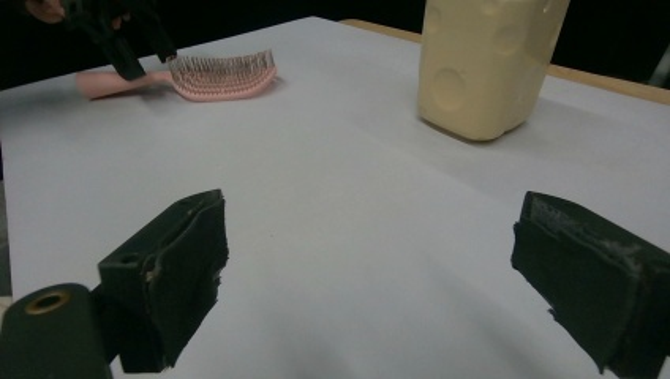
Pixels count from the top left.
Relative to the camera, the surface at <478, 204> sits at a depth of 0.228 metres.
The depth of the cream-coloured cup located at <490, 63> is 0.238 metres.
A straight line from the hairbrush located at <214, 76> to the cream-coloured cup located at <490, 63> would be 0.297 metres long.
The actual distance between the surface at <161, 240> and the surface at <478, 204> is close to 0.207 metres.
